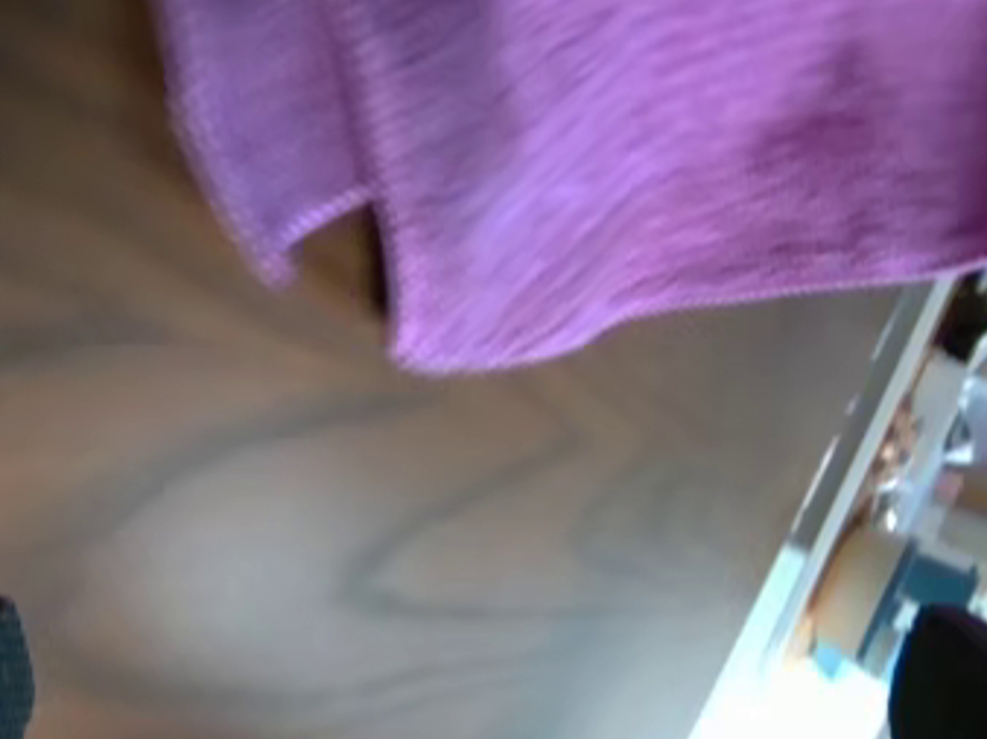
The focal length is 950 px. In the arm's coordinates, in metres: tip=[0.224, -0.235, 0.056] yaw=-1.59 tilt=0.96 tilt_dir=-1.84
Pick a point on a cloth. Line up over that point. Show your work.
Cloth: at (713, 45)
Spot straight below the gripper: (35, 377)
Gap right in the picture: about 0.152 m
Gap up in the picture: about 0.005 m
Picture right, in the arm's axes = (cos(yaw), sin(yaw)) = (cos(-1.59), sin(-1.59)) = (-0.019, -1.000)
Picture up, in the arm's axes = (-sin(yaw), cos(yaw)) = (1.000, -0.019)
Move = gap right * picture right + gap up * picture up = 0.152 * (-0.019, -1.000) + 0.005 * (1.000, -0.019) = (0.002, -0.152) m
New position = tip + move = (0.224, -0.235) + (0.002, -0.152) = (0.226, -0.387) m
Distance to move = sqrt(0.002^2 + (-0.152)^2) = 0.152 m
Lined up to begin with (within 0.02 m)? 0.152 >= 0.02, so no
